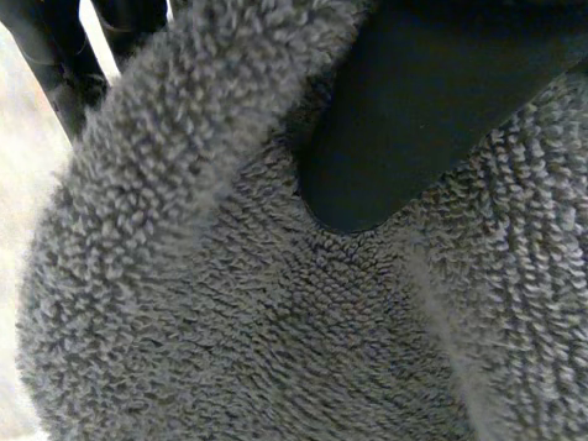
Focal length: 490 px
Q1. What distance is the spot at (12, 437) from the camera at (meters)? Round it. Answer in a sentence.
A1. In camera coordinates, the spot at (12, 437) has a depth of 0.56 meters.

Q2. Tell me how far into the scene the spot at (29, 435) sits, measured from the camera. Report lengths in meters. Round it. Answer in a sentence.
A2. The z-distance from the camera to the spot at (29, 435) is 0.56 meters.

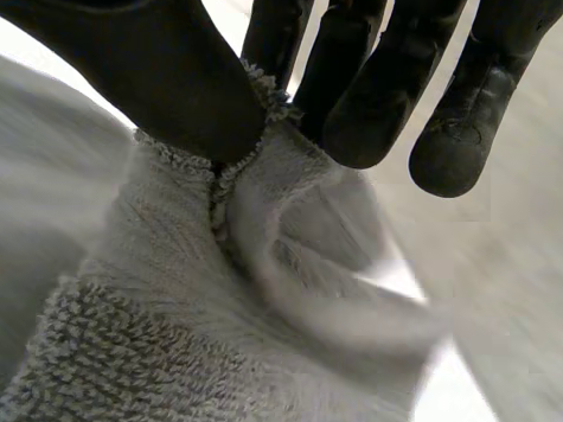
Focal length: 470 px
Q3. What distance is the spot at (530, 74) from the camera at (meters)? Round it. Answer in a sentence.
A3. In camera coordinates, the spot at (530, 74) has a depth of 0.54 meters.

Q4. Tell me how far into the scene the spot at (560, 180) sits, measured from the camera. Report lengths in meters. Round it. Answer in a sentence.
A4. The z-distance from the camera to the spot at (560, 180) is 0.52 meters.

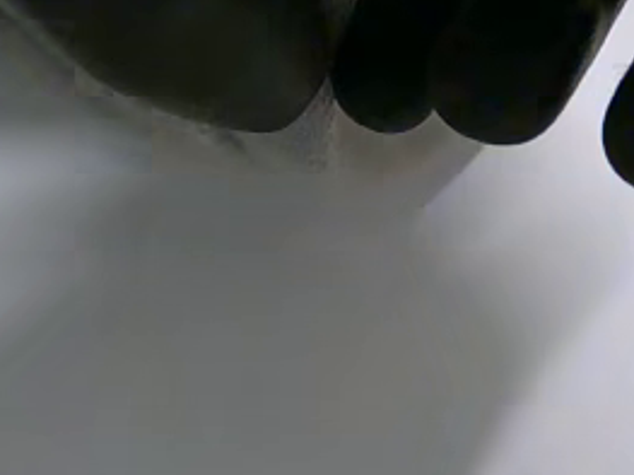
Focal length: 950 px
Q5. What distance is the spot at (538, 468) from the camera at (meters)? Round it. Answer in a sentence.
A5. In camera coordinates, the spot at (538, 468) has a depth of 0.25 meters.

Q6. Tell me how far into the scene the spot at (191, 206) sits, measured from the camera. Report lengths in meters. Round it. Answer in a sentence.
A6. The z-distance from the camera to the spot at (191, 206) is 0.26 meters.

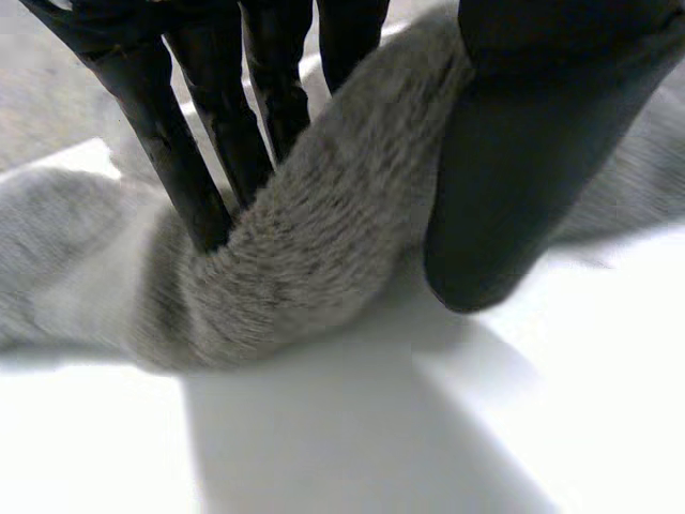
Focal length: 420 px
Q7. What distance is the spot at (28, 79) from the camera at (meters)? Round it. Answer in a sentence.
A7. In camera coordinates, the spot at (28, 79) has a depth of 0.57 meters.

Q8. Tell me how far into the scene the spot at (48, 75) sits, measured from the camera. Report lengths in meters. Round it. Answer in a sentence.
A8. The z-distance from the camera to the spot at (48, 75) is 0.58 meters.

